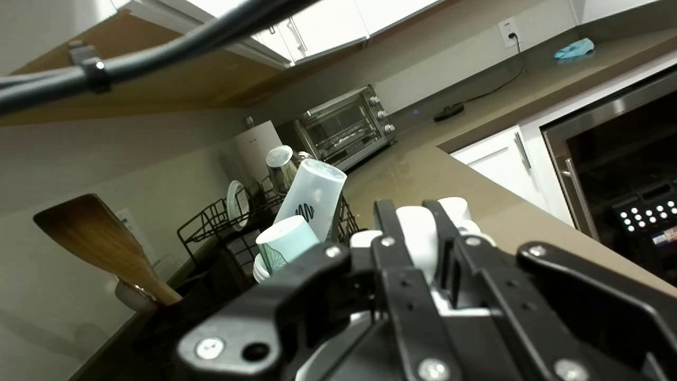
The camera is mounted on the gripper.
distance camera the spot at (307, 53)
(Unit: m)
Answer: 1.640 m.
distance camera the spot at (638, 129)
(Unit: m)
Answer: 1.386 m.
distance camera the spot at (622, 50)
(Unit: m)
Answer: 1.422 m.
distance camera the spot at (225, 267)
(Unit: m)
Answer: 0.680 m.
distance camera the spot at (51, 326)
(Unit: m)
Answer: 0.491 m.
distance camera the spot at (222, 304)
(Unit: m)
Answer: 0.600 m.
